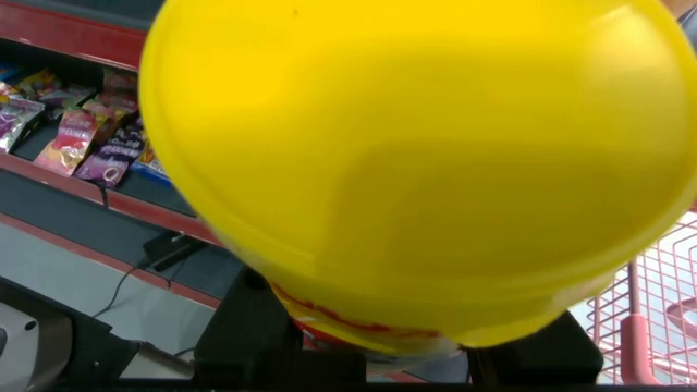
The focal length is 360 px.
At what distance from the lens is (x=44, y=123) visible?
884 millimetres

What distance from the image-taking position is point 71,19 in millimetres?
369

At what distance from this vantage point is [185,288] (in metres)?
1.055

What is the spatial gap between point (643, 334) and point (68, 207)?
157.5 centimetres

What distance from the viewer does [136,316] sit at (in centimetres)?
110.8

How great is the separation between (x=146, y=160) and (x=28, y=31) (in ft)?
1.302

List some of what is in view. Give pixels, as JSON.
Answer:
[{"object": "red wire cart", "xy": [643, 316]}, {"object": "broad yellow lid", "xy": [425, 164]}]

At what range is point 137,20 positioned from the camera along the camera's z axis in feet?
1.167

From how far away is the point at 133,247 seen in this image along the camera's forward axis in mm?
1151

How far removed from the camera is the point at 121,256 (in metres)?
1.145

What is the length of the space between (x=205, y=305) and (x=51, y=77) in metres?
0.770

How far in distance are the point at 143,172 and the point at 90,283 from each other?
0.687m

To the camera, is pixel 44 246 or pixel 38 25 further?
pixel 44 246

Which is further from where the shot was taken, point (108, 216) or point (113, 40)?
point (108, 216)

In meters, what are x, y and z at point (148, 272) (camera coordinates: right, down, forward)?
(-0.602, 0.236, 1.090)

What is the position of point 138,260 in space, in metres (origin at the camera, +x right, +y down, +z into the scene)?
(-0.656, 0.206, 1.130)

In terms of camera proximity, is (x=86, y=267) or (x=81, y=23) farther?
(x=86, y=267)

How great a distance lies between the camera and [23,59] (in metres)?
1.010
